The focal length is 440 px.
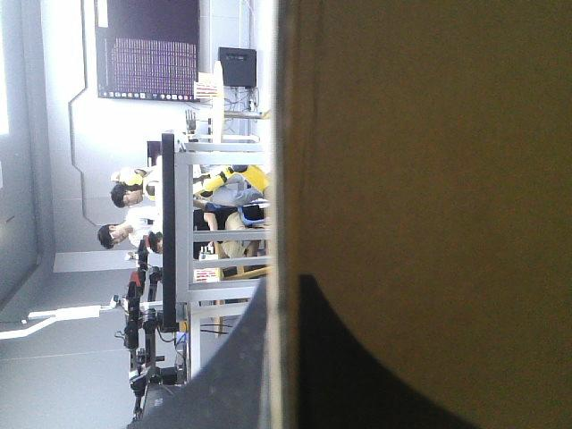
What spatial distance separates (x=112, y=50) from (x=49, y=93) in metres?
0.922

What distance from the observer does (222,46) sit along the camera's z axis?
553.5cm

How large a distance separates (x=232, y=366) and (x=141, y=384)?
227.8 centimetres

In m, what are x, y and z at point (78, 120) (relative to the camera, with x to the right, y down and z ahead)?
(-2.536, -0.900, 5.535)

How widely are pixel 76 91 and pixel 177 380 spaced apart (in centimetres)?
426.8

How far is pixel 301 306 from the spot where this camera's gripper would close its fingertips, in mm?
24

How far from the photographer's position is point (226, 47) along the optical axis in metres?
5.307

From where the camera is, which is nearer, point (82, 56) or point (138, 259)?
point (138, 259)

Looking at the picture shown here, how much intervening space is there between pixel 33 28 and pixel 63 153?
4.861 ft

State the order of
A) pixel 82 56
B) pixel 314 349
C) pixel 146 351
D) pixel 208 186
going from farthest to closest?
pixel 82 56, pixel 208 186, pixel 146 351, pixel 314 349

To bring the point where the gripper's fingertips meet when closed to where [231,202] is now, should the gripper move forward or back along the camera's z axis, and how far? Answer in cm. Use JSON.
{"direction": "forward", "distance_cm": 363.7}

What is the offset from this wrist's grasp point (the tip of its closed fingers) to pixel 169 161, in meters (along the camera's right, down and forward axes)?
(-0.432, -0.150, 1.564)

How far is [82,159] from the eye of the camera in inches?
222.77

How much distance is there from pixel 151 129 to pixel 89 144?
2.568ft

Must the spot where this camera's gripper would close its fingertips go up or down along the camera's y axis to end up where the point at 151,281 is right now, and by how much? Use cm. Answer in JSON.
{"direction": "down", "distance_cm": 46.3}

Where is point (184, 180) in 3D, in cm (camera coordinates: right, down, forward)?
(-37.9, -4.5, 171.1)

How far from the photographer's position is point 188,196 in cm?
172.9

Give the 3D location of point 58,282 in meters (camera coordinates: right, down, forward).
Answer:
(-2.754, 1.115, 5.492)

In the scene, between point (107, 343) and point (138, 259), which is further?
point (107, 343)

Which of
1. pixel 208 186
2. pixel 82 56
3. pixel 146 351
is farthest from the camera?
pixel 82 56

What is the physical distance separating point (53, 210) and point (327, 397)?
21.097ft

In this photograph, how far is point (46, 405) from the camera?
361.2 centimetres

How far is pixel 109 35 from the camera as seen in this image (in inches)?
210.76

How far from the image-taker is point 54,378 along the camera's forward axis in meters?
3.885

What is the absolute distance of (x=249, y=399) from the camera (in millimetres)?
65

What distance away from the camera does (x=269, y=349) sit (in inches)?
3.22

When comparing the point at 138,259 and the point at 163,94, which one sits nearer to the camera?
the point at 138,259
